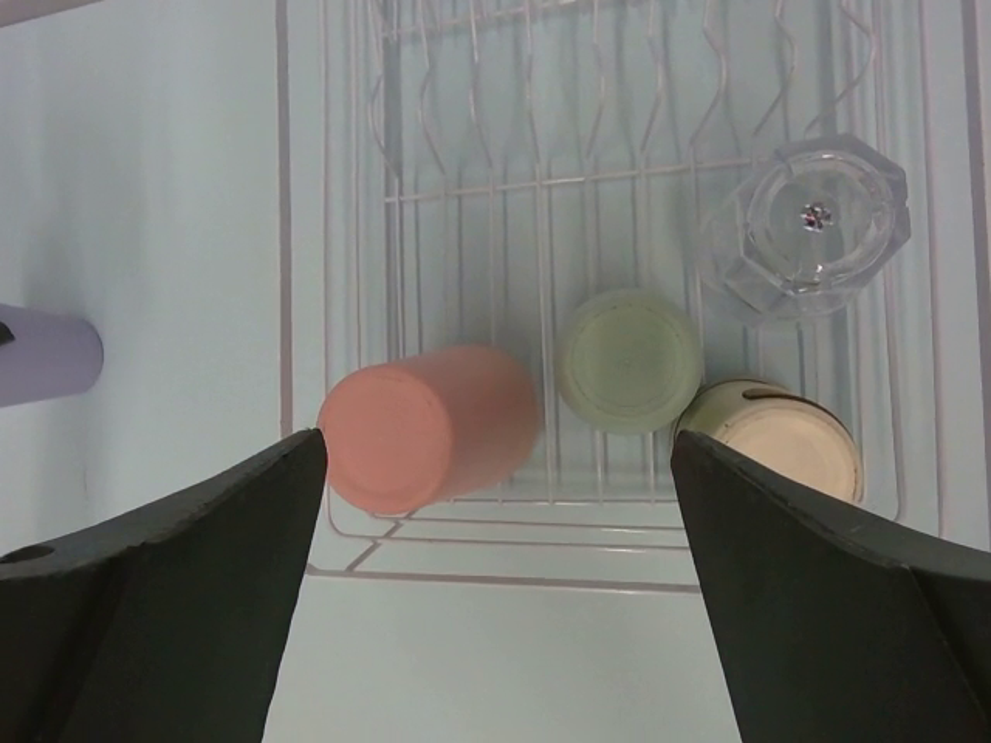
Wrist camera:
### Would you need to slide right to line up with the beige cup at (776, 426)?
Yes

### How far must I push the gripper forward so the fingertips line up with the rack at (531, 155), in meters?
0.269 m

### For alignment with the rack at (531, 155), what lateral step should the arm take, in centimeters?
Right 2.0 cm

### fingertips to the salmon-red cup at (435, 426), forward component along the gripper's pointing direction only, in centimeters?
5.2 cm

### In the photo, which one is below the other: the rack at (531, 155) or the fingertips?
The fingertips

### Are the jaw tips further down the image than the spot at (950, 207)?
Yes

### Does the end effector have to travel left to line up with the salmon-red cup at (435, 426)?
Yes

